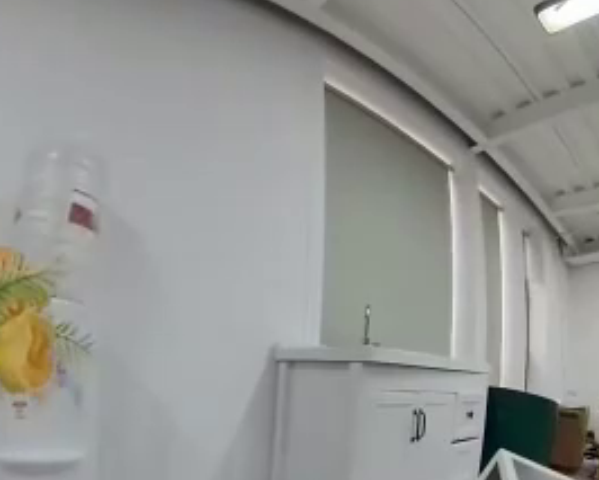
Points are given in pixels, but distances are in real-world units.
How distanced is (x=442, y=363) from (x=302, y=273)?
0.75m

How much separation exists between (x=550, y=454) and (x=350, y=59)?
286.1 cm

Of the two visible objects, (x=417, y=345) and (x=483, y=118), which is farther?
(x=483, y=118)

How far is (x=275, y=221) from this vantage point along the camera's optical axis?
1.63 m

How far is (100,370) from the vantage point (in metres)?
0.98

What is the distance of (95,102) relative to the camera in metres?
1.29

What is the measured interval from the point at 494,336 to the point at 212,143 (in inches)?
119.41

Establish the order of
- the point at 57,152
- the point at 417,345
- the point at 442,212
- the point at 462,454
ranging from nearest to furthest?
1. the point at 57,152
2. the point at 462,454
3. the point at 417,345
4. the point at 442,212

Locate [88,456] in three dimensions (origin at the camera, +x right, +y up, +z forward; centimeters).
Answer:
(-54.5, -52.3, 64.0)

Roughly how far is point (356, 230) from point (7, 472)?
76.84 inches

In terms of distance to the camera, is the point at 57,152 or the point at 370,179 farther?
the point at 370,179

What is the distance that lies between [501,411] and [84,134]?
2396 millimetres

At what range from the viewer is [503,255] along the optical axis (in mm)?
3475

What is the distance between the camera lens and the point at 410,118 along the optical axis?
9.065 ft

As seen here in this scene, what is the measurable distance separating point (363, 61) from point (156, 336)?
2.42m

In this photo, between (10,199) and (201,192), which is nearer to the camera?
(10,199)

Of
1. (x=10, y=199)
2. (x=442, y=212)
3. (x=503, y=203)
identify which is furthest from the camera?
(x=503, y=203)

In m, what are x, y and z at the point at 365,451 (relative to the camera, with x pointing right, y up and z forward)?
(0.242, -0.681, 0.969)

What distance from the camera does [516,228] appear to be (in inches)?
150.23

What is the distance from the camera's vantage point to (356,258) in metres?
1.99

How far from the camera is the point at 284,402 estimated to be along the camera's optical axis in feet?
4.18

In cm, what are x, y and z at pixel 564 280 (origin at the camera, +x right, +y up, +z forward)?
(382.7, -32.3, 442.3)

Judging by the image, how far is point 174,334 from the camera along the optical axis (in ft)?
3.87
